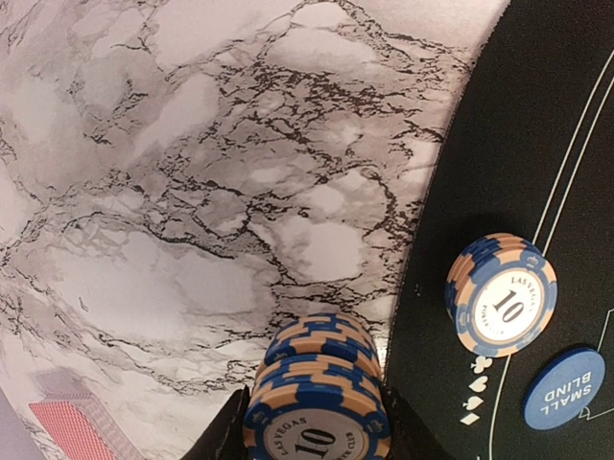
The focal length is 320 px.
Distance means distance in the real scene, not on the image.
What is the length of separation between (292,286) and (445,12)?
4.39 inches

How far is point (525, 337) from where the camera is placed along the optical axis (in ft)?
0.308

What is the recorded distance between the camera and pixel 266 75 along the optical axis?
0.098 metres

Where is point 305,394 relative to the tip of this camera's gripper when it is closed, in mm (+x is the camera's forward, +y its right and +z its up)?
(-23, -3, 16)

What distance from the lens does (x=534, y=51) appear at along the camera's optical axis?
8.3cm

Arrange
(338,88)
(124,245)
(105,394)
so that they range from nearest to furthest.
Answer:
(338,88), (124,245), (105,394)

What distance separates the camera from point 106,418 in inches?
5.64

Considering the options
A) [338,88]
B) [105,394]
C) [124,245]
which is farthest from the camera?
[105,394]

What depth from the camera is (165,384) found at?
0.437ft

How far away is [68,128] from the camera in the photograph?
0.108 meters

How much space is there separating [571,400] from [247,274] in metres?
0.165

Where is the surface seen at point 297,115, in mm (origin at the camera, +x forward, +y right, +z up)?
(100, -5, 39)

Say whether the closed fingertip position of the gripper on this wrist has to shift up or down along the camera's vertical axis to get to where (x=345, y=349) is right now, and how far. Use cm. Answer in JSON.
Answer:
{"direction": "up", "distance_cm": 2.1}

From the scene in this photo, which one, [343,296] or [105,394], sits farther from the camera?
[105,394]

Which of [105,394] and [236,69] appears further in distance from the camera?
[105,394]

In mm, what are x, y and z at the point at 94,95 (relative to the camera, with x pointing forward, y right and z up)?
(104, -90, 58)

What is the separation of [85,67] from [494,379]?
0.716ft

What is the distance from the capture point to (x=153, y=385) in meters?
0.135

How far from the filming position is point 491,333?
95 mm

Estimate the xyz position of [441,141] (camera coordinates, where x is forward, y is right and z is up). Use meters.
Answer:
(0.097, 0.042, 0.031)

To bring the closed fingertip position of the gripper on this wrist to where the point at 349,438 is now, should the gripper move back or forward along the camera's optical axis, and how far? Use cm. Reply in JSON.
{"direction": "back", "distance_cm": 2.1}

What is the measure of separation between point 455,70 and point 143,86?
112mm

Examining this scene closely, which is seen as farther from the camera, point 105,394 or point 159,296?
point 105,394

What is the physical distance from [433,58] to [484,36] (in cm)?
2.3

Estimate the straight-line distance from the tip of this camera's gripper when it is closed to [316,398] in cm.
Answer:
2.7

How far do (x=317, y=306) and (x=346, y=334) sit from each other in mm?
22

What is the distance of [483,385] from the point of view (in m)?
0.115
